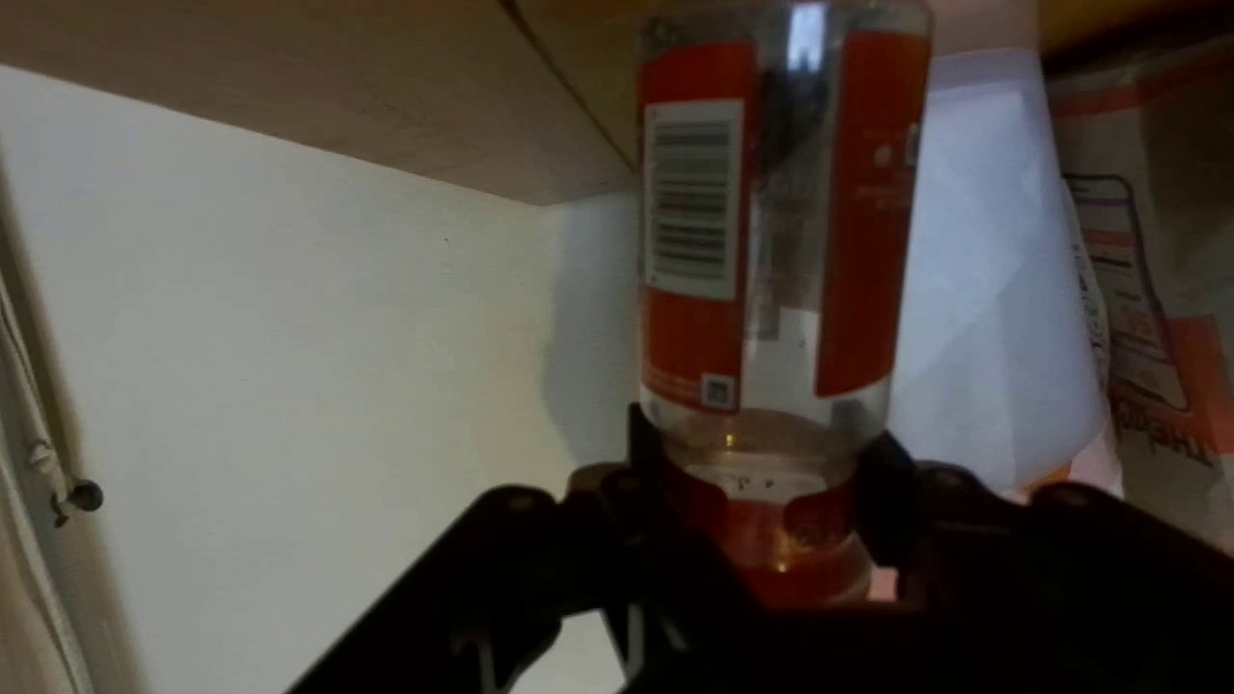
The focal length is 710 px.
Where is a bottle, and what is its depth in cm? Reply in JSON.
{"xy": [786, 288], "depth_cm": 12.8}
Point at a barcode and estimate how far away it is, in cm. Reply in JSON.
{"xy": [693, 198], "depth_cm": 12.8}
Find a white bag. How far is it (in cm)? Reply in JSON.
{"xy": [993, 288], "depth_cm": 26.0}
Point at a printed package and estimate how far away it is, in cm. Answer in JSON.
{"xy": [1146, 288], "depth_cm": 27.8}
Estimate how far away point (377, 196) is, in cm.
48.8
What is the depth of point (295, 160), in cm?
48.8
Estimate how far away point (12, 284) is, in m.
0.520
